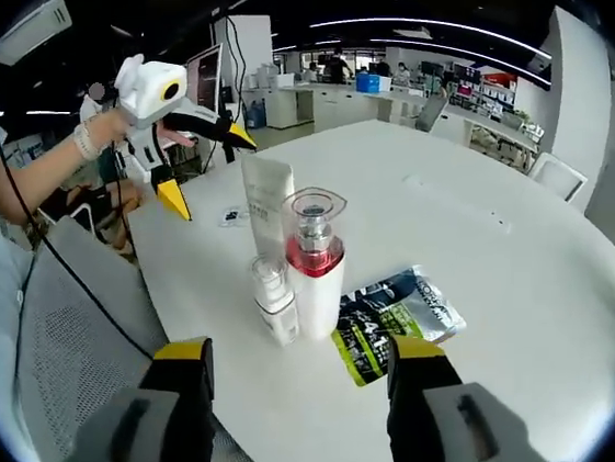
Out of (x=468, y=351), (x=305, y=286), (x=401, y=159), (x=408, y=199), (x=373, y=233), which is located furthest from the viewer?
(x=401, y=159)

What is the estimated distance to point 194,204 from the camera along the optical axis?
1.579 ft

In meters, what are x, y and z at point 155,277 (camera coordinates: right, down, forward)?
(-0.250, 0.074, 0.315)

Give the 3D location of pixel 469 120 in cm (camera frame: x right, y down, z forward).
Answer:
(152.4, -104.5, 158.5)

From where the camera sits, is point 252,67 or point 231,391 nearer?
point 231,391

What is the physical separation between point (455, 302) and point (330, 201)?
24.5 cm

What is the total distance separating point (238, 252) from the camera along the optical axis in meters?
0.355

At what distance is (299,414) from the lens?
0.172 meters

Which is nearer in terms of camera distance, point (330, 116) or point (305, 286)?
point (305, 286)

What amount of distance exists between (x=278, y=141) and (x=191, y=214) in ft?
9.346

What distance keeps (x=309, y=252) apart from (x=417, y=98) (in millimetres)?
3268

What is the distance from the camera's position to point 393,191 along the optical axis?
485 millimetres

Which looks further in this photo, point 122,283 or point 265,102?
point 265,102

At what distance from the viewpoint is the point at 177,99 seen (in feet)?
0.690

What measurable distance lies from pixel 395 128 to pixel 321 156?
0.519 m

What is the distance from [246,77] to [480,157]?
13.385 ft

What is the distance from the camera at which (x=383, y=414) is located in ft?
0.537

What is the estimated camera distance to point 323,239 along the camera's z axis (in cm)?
15.7

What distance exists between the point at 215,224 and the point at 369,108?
2607mm

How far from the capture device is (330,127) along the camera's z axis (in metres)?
2.868

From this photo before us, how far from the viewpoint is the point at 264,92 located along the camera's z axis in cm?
328.6

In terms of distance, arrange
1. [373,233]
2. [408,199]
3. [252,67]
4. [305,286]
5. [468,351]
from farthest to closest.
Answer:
[252,67], [408,199], [373,233], [468,351], [305,286]

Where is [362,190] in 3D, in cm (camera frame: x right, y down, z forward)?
(12.0, -8.9, 49.2)
